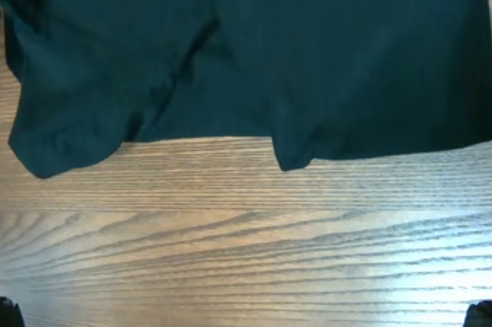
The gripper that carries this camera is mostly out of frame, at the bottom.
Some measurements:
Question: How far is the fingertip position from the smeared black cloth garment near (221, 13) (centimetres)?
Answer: around 20.7 cm

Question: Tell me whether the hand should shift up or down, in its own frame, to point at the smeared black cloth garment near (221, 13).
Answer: up

